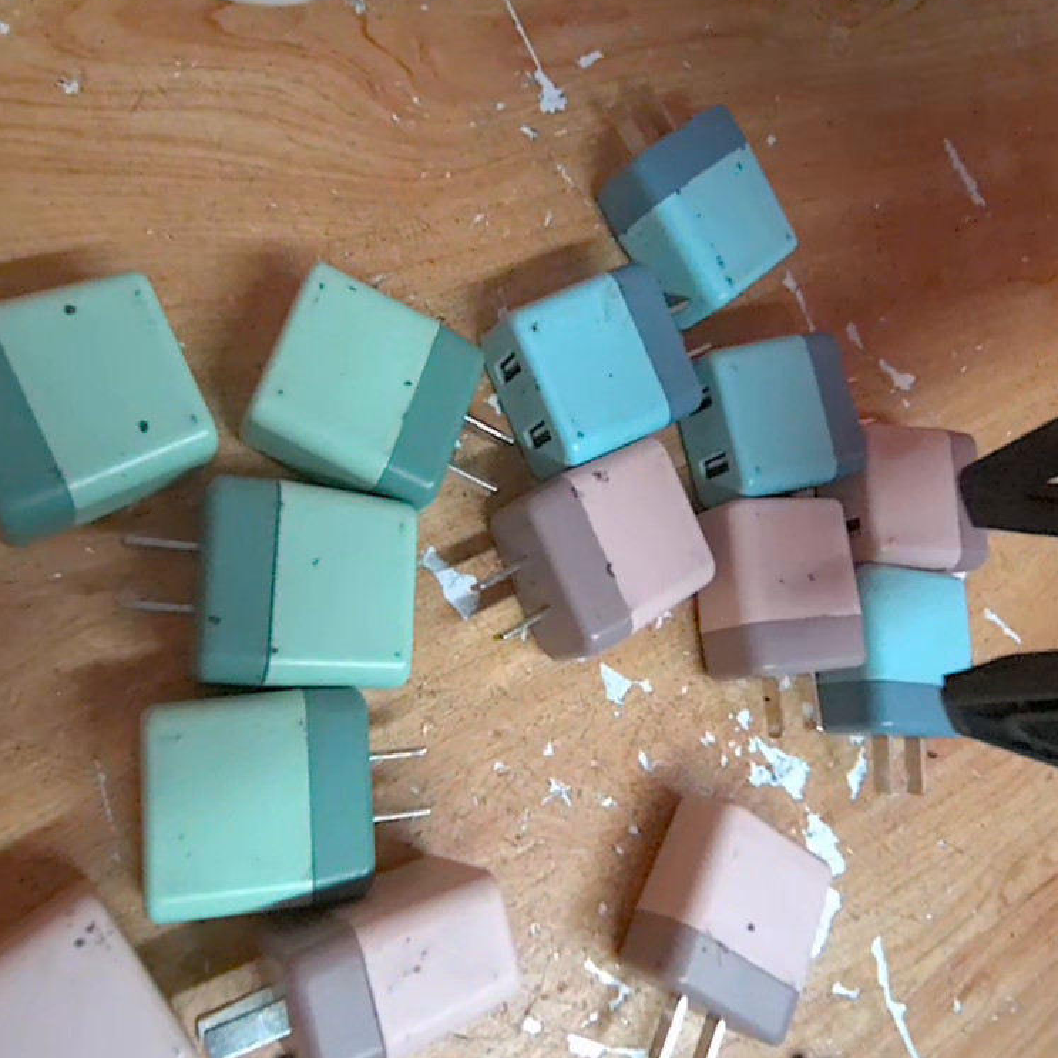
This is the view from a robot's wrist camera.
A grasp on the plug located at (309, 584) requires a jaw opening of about 0.045 m.
